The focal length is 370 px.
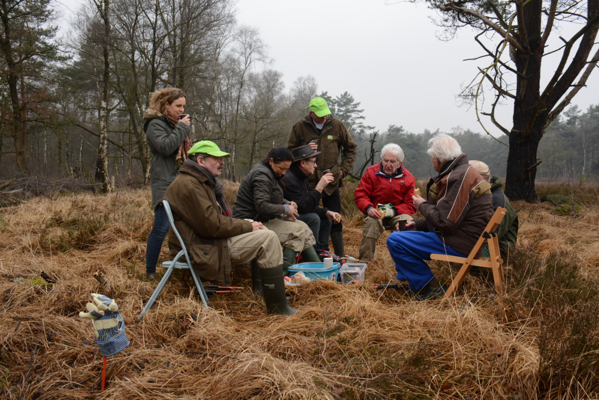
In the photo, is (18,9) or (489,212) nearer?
(489,212)

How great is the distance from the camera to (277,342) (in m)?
2.50

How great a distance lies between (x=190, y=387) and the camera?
6.61ft

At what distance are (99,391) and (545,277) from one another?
330cm

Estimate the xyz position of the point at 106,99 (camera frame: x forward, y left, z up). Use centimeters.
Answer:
(1200, 625, 325)

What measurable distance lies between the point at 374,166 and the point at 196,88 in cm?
1587

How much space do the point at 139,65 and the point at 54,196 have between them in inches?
355

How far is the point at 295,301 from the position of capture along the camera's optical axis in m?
3.47

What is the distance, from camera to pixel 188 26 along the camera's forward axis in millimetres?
16234

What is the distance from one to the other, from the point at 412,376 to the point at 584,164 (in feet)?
148

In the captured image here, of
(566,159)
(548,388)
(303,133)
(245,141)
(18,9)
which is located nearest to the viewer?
(548,388)

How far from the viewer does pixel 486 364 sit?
2143 mm

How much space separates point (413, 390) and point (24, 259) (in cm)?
410

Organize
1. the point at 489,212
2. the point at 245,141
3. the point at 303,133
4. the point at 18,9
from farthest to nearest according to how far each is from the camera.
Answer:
the point at 245,141 > the point at 18,9 > the point at 303,133 > the point at 489,212

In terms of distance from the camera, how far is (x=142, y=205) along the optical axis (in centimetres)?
754

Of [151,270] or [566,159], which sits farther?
[566,159]

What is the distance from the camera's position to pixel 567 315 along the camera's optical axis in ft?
8.36

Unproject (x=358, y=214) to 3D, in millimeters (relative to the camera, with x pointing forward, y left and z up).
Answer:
(7484, -1194, -291)

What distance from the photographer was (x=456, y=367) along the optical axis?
2146mm

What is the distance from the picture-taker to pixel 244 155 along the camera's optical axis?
109 ft

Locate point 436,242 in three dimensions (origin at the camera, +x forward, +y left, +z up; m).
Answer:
(3.35, -1.24, -0.39)

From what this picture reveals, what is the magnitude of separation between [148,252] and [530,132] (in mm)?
8164
